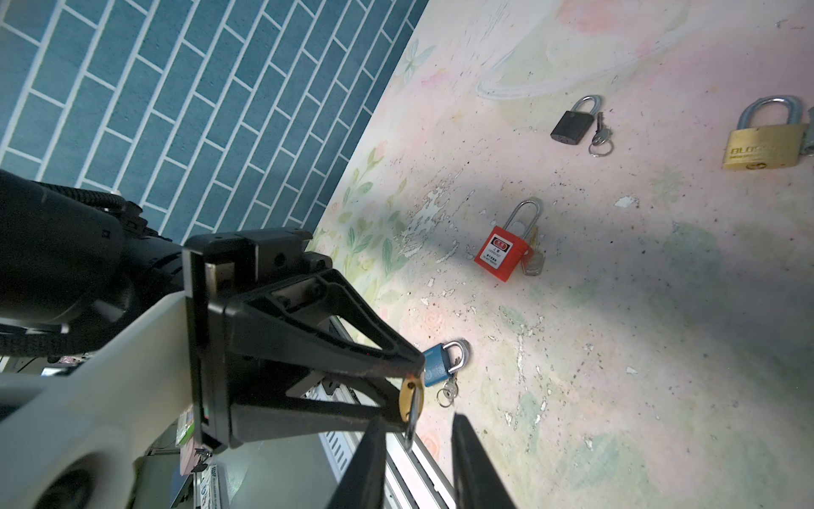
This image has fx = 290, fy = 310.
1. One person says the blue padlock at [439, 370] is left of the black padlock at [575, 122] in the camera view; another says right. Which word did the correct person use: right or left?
Left
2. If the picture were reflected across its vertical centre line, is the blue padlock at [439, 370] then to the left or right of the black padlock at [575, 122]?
Right
